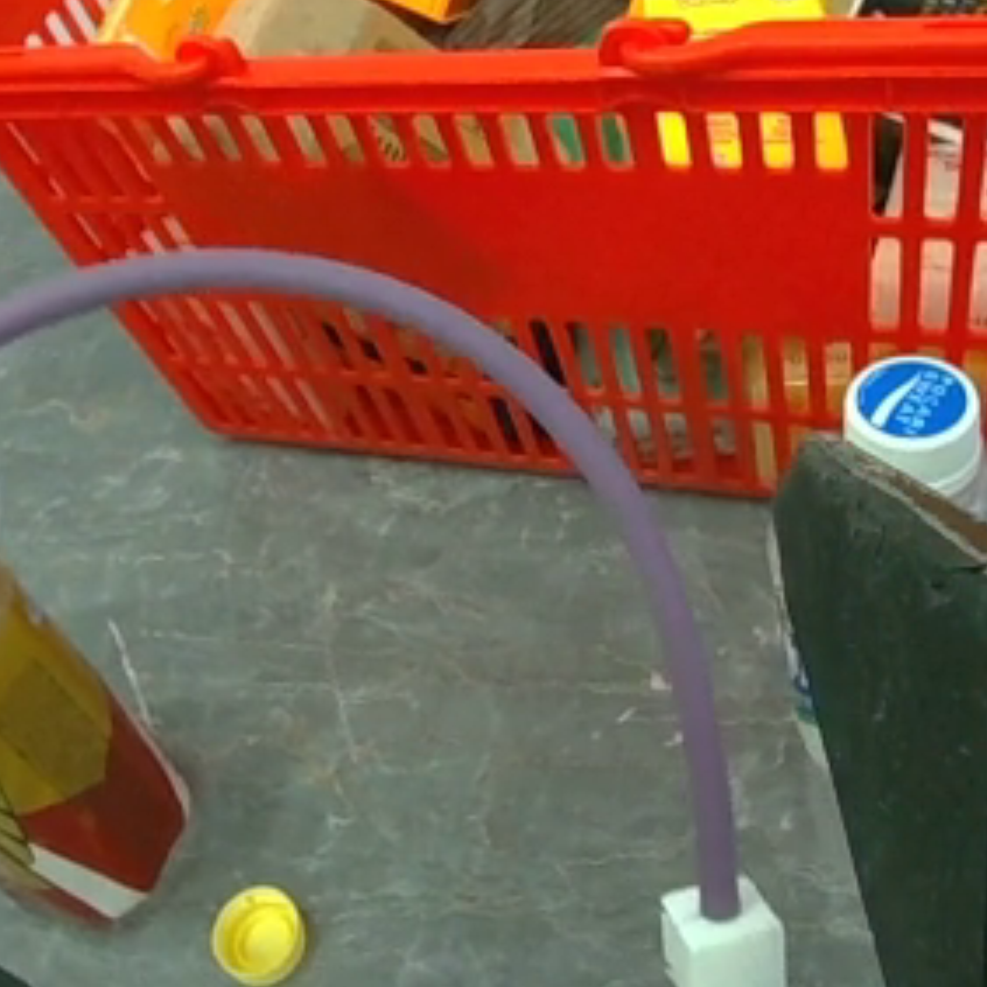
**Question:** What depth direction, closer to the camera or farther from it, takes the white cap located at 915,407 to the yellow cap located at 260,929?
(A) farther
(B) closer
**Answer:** (A) farther

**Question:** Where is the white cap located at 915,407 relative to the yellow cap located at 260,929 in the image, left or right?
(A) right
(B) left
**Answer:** (A) right

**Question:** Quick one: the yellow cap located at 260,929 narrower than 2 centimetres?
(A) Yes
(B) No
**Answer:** (B) No

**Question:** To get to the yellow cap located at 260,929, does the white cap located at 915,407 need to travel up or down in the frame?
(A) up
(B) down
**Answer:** (B) down

